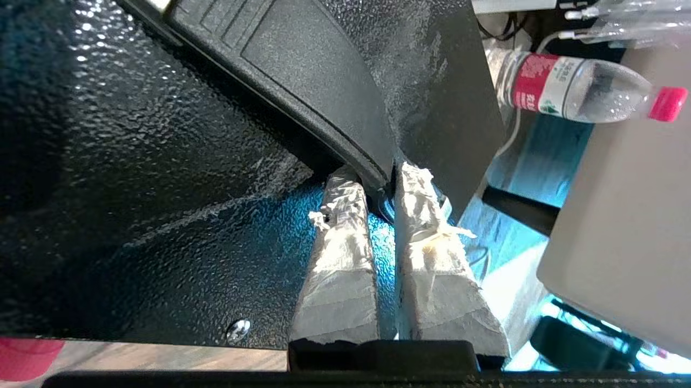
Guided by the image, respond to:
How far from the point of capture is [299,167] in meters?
0.256

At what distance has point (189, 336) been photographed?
0.252m

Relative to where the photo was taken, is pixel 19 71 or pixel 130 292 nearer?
pixel 19 71

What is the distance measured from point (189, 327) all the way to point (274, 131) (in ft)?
0.502

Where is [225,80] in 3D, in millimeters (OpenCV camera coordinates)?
(-69, -66, 195)

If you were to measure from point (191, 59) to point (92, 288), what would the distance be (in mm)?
138

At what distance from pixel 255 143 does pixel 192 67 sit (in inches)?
2.29

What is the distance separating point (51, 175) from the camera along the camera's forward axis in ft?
0.528

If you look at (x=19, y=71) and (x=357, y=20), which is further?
(x=357, y=20)

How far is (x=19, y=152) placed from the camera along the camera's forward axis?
0.494 feet

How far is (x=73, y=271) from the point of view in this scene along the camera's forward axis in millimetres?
183

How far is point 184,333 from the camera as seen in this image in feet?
0.812

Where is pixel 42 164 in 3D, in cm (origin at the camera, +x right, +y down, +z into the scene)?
(-13.9, -1.5, 15.7)

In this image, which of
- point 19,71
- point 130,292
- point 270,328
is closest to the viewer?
point 19,71

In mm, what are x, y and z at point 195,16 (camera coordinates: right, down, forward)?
(-71, -84, 160)

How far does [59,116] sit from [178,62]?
0.058 m

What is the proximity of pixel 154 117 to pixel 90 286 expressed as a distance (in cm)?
10.1

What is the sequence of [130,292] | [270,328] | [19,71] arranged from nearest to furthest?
[19,71] → [130,292] → [270,328]

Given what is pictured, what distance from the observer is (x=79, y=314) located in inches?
7.62

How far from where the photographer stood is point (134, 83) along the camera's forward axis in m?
0.169

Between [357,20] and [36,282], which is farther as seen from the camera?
[357,20]

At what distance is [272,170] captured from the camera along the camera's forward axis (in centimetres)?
24.2

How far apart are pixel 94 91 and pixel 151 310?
13.8 cm
